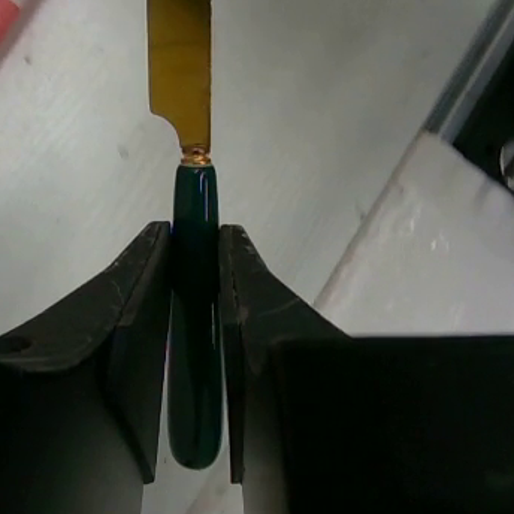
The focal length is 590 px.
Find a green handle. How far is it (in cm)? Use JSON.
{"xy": [196, 395], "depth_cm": 14.5}
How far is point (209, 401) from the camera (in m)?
0.146
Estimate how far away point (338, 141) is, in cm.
29.3
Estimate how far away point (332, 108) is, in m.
0.295
